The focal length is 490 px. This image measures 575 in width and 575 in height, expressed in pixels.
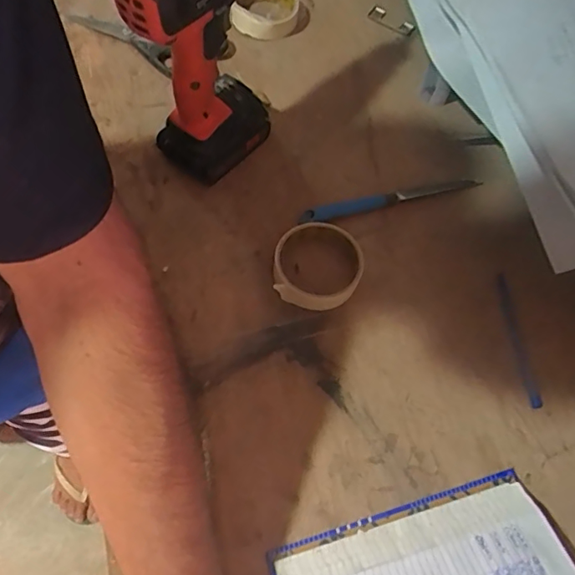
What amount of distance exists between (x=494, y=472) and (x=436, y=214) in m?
0.262

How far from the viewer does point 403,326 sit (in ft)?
1.555

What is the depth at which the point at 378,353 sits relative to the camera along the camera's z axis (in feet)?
1.499

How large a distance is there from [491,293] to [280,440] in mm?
250

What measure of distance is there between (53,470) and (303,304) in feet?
3.089

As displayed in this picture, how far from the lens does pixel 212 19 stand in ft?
1.323

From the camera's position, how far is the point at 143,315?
24.7 centimetres

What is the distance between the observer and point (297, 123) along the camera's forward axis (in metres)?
0.581

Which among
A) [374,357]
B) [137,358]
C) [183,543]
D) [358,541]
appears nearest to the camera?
[137,358]

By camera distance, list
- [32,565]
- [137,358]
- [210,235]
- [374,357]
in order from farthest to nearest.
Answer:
[32,565], [210,235], [374,357], [137,358]

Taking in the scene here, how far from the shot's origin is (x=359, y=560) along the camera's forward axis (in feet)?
1.194

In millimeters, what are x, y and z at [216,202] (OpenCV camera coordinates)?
(-74, -88, 511)

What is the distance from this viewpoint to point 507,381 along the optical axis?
0.447 metres

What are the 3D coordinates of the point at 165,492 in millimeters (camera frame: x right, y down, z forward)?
(-68, 114, 272)

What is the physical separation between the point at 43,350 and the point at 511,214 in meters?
0.467

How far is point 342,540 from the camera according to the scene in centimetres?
37.8

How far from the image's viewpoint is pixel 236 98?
517mm

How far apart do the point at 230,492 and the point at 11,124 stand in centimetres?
31.2

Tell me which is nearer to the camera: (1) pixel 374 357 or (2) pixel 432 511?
(2) pixel 432 511

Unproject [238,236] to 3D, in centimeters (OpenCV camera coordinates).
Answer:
(-4.9, -5.2, 49.7)

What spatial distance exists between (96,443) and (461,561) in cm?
27.8

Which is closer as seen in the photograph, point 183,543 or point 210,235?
point 183,543

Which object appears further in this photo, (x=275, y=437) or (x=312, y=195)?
(x=312, y=195)
